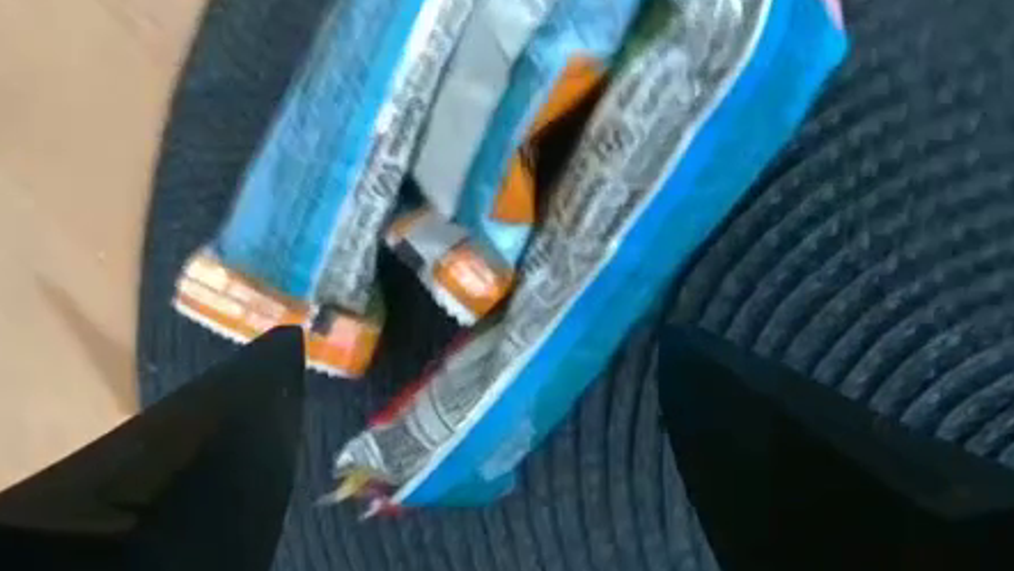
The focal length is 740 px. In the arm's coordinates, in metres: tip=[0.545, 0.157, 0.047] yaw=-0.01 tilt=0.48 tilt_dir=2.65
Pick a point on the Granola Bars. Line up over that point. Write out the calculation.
Granola Bars: pixel (590, 205)
Spot straight below the gripper: (516, 326)
Error right in the image ≈ 0.011 m
Error up in the image ≈ 0.021 m
Image right, in the arm's axes = (cos(yaw), sin(yaw)) = (cos(-0.01), sin(-0.01)) = (1.000, -0.010)
Image up, in the arm's axes = (-sin(yaw), cos(yaw)) = (0.010, 1.000)
Move = error right * image right + error up * image up = 0.011 * (1.000, -0.010) + 0.021 * (0.010, 1.000) = (0.011, 0.021) m
Target = tip + move = (0.545, 0.157) + (0.011, 0.021) = (0.556, 0.178) m
Length of the move = sqrt(0.011^2 + 0.021^2) = 0.024 m
Lined up before moving (within 0.02 m)? 0.024 >= 0.02, so no
